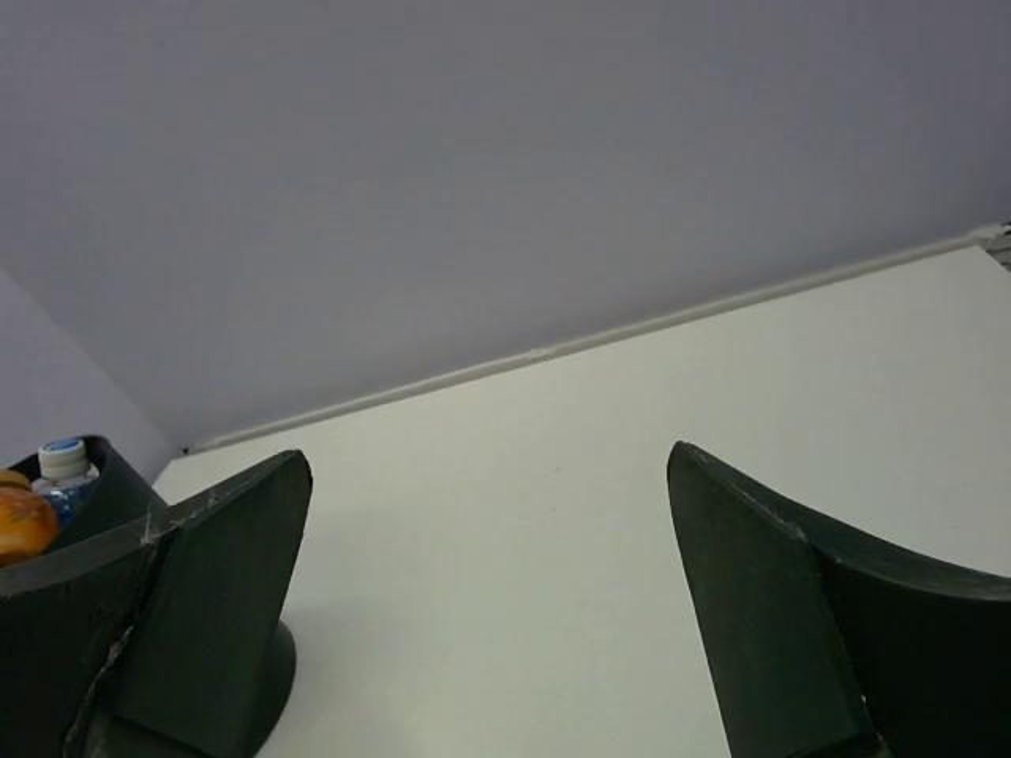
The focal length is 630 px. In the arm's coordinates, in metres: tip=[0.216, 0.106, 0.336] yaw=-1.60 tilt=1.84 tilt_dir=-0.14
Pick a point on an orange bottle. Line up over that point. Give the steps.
Orange bottle: at (29, 528)
Where the gripper would land: below the image
Gap right in the image ≈ -0.350 m
Gap up in the image ≈ 0.161 m
Image right, in the arm's axes = (cos(yaw), sin(yaw)) = (cos(-1.60), sin(-1.60)) = (-0.029, -1.000)
Image up, in the arm's axes = (-sin(yaw), cos(yaw)) = (1.000, -0.029)
Move = gap right · image right + gap up · image up = -0.350 · (-0.029, -1.000) + 0.161 · (1.000, -0.029) = (0.171, 0.345) m
Target = tip + move = (0.216, 0.106) + (0.171, 0.345) = (0.387, 0.451) m
Distance to move = √(0.171² + 0.345²) = 0.385 m
Lined up before the move (within 0.02 m)? 0.385 ≥ 0.02, so no
